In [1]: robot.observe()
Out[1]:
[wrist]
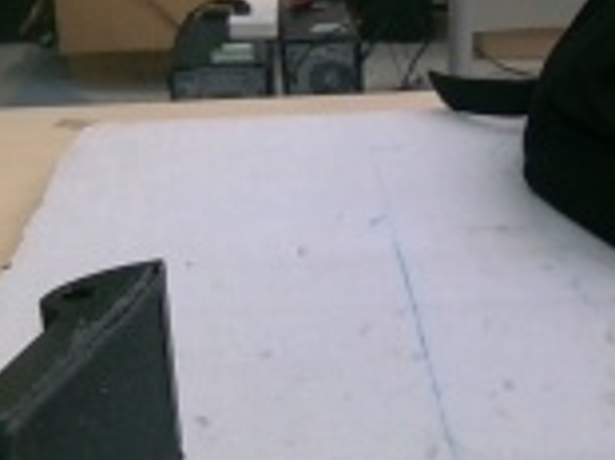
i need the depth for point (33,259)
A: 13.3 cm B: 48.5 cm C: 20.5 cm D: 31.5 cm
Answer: D
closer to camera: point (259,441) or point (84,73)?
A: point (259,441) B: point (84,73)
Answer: A
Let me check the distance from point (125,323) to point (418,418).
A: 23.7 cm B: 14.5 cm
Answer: B
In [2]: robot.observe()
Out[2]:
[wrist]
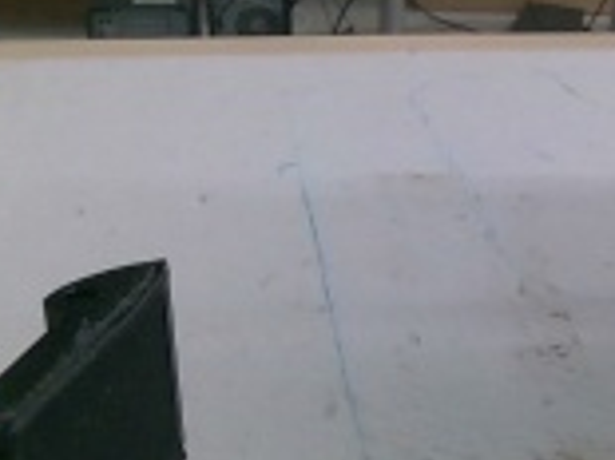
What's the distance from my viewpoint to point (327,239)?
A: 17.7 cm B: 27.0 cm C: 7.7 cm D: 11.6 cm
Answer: B
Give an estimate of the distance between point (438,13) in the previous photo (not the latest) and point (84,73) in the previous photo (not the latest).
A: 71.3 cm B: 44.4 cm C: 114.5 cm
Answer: C
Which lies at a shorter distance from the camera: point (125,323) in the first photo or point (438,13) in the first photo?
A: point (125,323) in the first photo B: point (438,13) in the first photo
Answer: A
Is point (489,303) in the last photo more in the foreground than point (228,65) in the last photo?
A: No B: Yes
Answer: B
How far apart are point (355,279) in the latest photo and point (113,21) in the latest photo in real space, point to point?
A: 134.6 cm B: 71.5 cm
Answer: A
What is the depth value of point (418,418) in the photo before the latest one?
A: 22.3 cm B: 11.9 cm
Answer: A
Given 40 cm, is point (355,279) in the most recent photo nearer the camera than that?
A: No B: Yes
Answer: B
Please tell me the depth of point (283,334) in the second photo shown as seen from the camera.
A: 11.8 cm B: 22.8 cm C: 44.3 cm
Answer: B
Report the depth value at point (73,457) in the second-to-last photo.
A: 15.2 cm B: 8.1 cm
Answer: B
